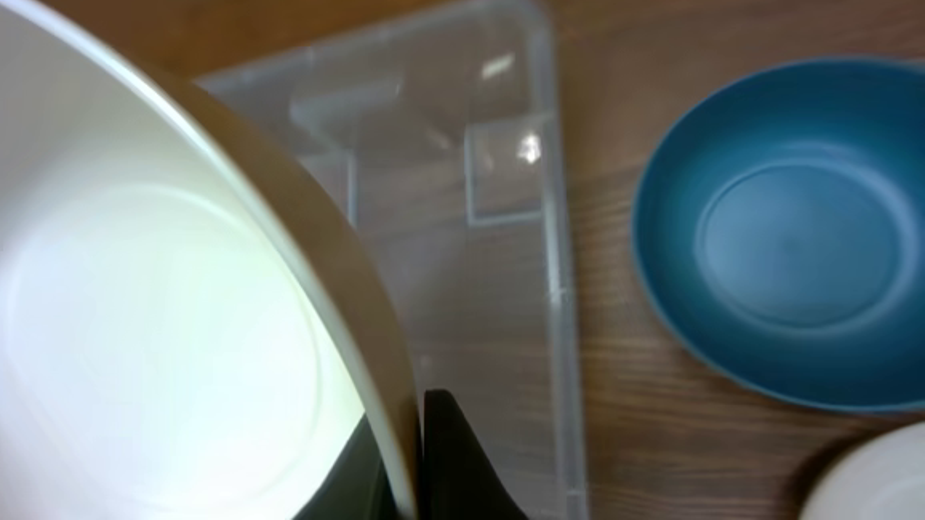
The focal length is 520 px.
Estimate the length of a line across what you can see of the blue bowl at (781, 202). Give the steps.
Real span ≈ 16.4 cm
Opposite edges: (778, 68), (778, 397)
Apparent span = 397 - 68 = 329 px
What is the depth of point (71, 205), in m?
0.14
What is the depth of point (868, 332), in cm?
26.8
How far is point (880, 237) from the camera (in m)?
0.28
